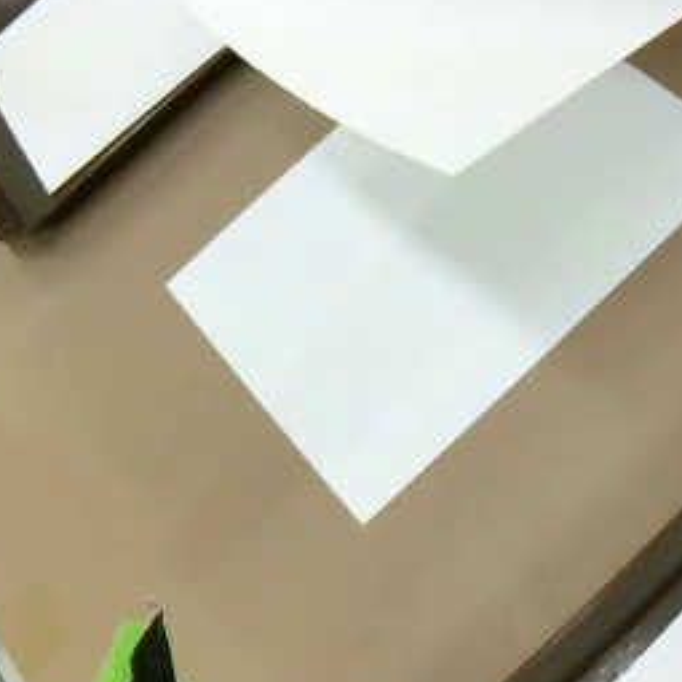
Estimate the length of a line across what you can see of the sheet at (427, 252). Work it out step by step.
Physical size ≈ 29.1 cm
Opposite edges: (263, 406), (625, 68)
Size in pixels = √((625 − 263)² + (406 − 68)²) = 495 px
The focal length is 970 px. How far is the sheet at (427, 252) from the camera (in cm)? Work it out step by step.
Depth = focal length × physical size / size in pixels = 970 × 29.1 / 495 = 57.0 cm
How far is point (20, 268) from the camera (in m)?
0.629
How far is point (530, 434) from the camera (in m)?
0.486
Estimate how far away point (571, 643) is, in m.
0.428
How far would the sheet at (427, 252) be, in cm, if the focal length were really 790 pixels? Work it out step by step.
Depth = focal length × physical size / size in pixels = 790 × 29.1 / 495 = 46.4 cm
